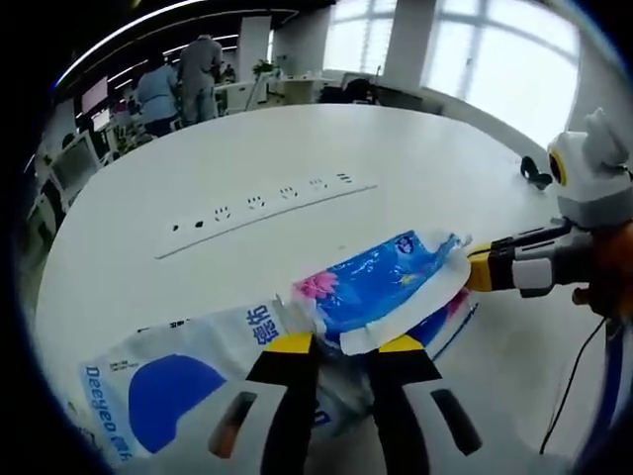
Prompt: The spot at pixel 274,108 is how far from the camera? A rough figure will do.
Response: About 61cm.

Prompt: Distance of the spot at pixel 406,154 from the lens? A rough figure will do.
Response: About 39cm.

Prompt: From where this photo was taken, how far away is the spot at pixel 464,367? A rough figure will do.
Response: About 13cm.

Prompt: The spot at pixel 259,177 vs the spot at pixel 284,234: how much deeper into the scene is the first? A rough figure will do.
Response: About 7cm.

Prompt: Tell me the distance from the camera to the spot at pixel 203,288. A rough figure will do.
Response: About 15cm.

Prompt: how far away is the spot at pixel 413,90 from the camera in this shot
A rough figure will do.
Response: About 193cm.

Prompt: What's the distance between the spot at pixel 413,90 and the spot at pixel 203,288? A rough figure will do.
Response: About 283cm.

